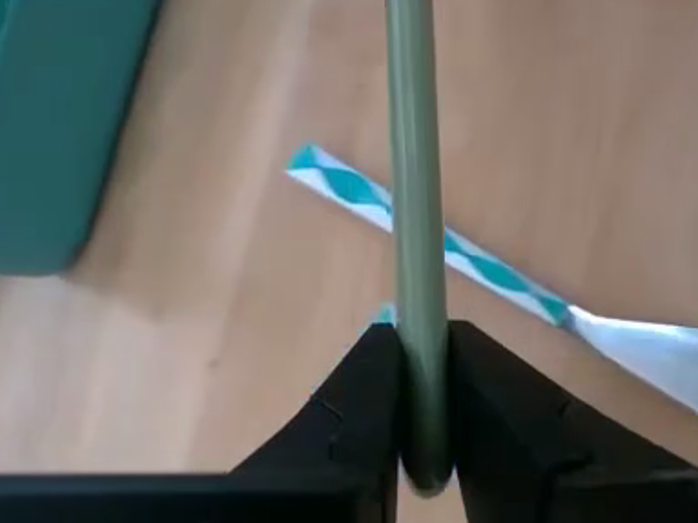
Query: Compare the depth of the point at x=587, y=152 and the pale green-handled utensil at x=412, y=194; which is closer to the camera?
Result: pale green-handled utensil at x=412, y=194
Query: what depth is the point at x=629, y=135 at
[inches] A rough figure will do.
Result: 6
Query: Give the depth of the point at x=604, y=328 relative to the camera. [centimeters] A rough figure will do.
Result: 14
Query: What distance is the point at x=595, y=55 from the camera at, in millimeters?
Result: 164
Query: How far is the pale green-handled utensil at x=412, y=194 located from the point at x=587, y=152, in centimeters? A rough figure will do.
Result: 8
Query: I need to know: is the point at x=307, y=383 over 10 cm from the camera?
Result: Yes.
